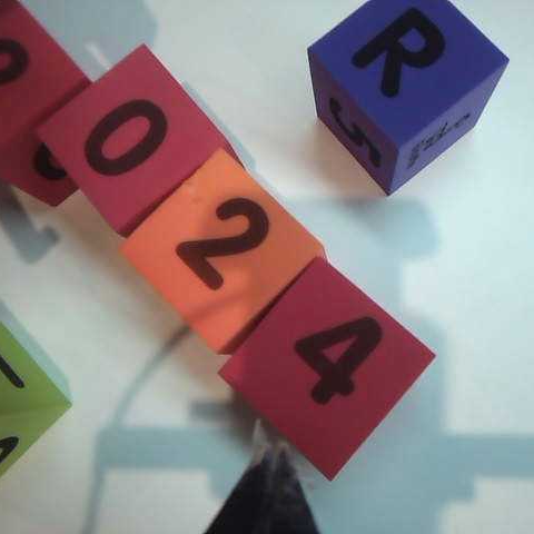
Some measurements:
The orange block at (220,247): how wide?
Best guess: 0.049 metres.
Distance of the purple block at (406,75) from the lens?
Estimated at 0.177 metres.
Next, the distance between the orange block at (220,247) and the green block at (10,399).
0.095 metres or so.
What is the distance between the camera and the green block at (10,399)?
Approximately 0.181 metres.
